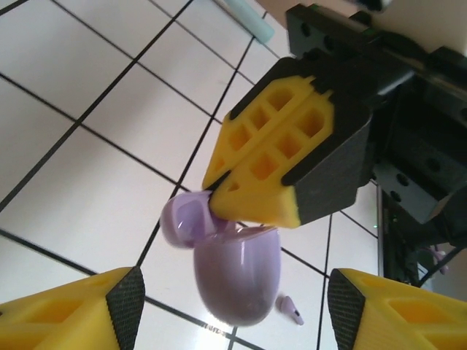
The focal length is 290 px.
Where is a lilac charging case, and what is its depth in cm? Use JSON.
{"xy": [237, 260], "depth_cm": 9.3}
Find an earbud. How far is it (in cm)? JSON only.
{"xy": [287, 308], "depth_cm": 28.3}
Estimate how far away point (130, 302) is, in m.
0.087
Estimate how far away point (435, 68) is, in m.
0.102
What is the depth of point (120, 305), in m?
0.080
